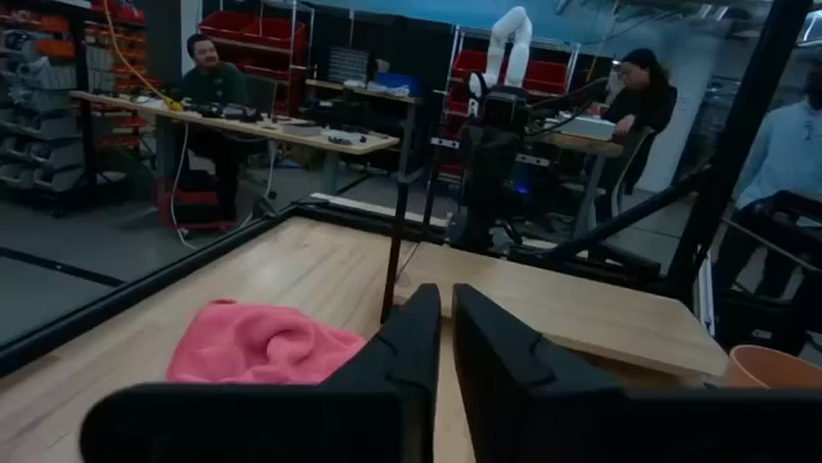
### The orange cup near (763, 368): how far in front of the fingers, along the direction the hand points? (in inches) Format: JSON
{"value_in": 7.5}

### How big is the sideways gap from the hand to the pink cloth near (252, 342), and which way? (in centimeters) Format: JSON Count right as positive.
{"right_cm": -17.2}

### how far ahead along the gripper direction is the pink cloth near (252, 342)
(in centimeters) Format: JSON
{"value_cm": 25.4}

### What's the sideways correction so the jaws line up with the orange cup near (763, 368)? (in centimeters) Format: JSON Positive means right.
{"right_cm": 28.2}

